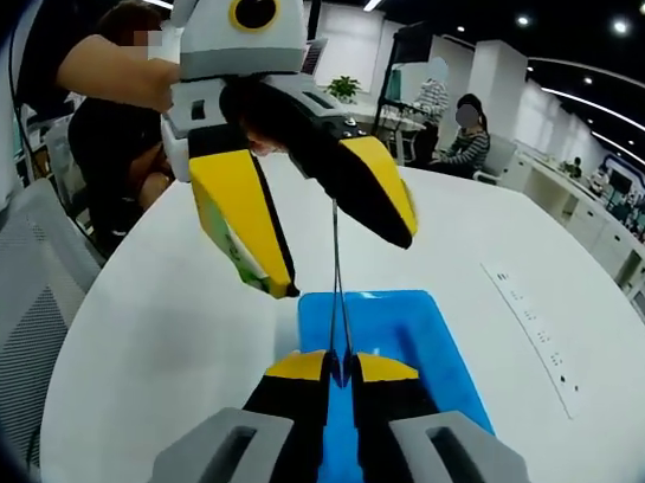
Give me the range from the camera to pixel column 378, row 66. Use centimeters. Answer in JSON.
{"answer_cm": 343.2}
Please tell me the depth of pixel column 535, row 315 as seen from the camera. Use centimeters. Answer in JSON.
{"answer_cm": 25.6}
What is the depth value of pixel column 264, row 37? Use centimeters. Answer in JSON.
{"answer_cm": 10.2}
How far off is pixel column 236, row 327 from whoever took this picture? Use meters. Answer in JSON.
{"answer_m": 0.224}
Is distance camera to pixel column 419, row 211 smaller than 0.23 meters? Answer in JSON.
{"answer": false}
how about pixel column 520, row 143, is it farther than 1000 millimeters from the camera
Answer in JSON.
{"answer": true}
